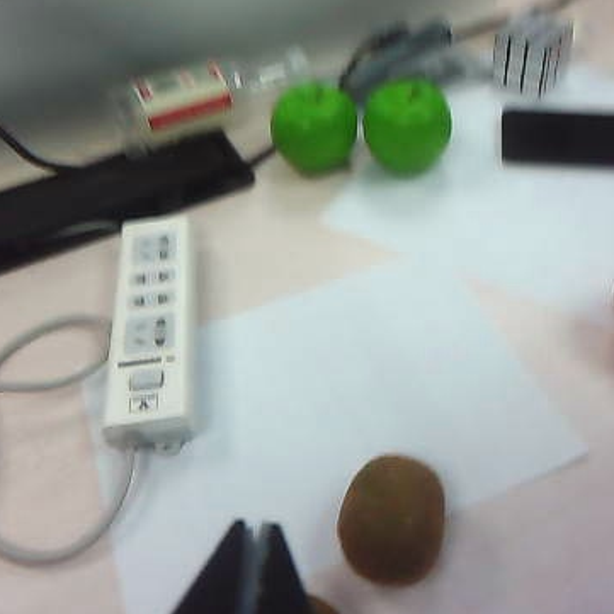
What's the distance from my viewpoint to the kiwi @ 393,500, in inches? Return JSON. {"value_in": 16.9}
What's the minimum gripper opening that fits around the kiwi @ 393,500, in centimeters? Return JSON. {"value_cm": 5.8}
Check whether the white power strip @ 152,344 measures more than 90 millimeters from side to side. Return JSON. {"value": false}
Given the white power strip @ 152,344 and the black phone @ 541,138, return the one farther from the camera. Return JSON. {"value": "black phone"}
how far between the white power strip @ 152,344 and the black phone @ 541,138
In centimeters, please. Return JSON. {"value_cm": 40.8}
